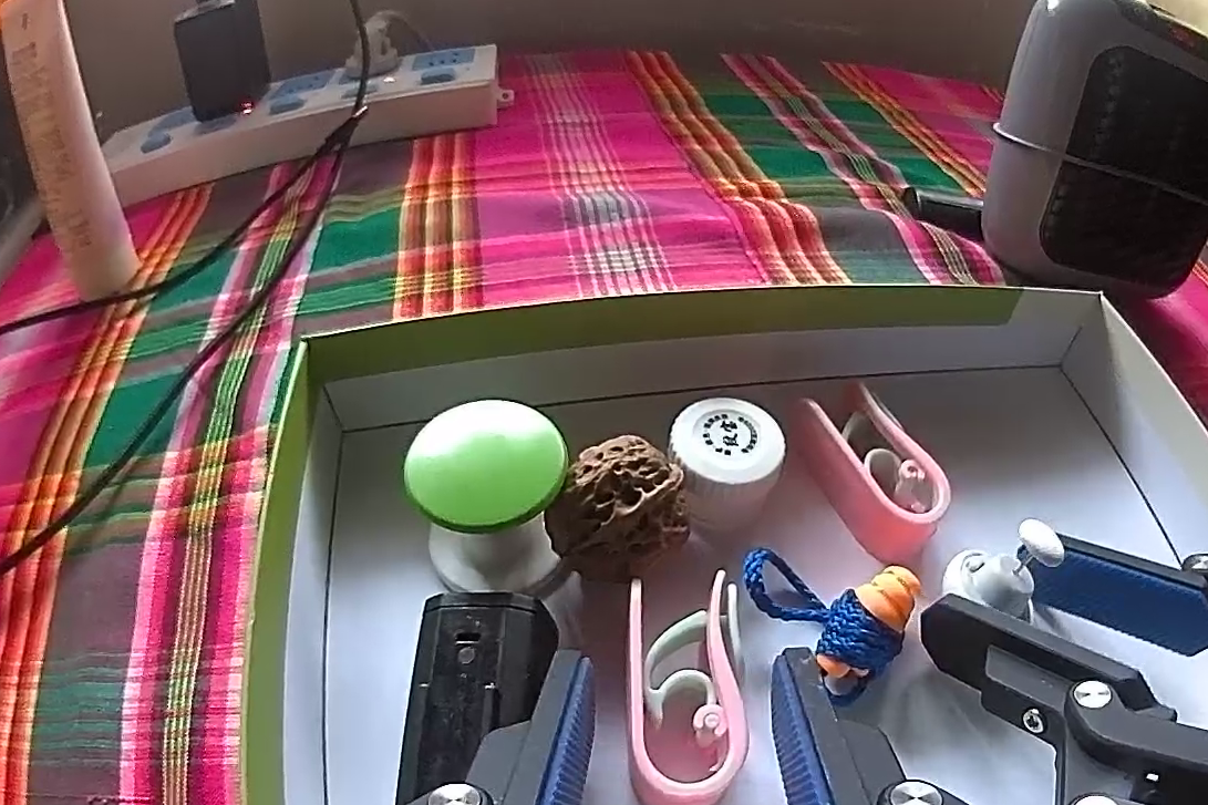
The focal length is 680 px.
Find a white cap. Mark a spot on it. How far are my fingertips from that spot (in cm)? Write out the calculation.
Where the fingertips would meet: at (679, 672), depth: about 13.1 cm
White cap: at (726, 445), depth: about 15.5 cm
Ahead = object depth - fingertip depth = 15.5 - 13.1 = 2.4 cm
Right of the fingertips: about 1.1 cm
Down from the fingertips: about -4.6 cm
Total distance = sqrt(ahead^2 + right^2 + down^2) = sqrt(2.4^2 + 1.1^2 + (-4.6)^2) = 5.3 cm
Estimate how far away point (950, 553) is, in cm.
16.5
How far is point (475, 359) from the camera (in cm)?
16.3
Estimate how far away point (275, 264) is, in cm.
22.2
